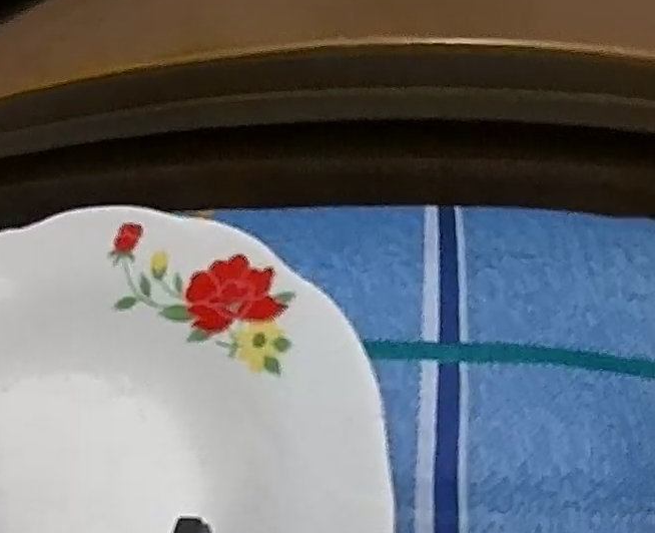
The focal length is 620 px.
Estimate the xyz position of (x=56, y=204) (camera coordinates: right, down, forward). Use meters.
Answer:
(-0.109, -0.028, 0.234)

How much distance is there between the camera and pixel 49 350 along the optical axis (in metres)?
0.155

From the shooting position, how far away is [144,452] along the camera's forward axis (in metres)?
0.134

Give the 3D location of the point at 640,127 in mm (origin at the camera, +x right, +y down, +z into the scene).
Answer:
(100, -48, 177)

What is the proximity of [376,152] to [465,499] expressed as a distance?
0.392 ft

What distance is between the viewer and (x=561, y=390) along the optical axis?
0.140 metres

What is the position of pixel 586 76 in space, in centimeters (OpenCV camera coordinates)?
(7.8, -6.0, 17.0)

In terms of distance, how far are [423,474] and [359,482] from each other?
0.031m

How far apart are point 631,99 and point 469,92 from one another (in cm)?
5.2

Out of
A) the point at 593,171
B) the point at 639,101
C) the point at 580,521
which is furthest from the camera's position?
the point at 593,171

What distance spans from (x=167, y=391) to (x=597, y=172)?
15.4cm

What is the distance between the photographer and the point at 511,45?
17.1 cm

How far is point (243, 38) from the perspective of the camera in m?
0.193

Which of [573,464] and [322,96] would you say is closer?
[573,464]

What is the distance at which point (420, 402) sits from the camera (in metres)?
0.142

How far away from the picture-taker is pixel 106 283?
15.7 cm

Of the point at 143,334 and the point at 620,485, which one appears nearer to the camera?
the point at 620,485

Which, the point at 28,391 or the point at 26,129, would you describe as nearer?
the point at 28,391

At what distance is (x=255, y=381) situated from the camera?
0.424ft

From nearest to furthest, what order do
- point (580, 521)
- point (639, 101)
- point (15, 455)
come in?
point (580, 521), point (15, 455), point (639, 101)

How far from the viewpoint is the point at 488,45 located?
0.565 ft

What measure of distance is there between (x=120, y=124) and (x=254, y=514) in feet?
0.489
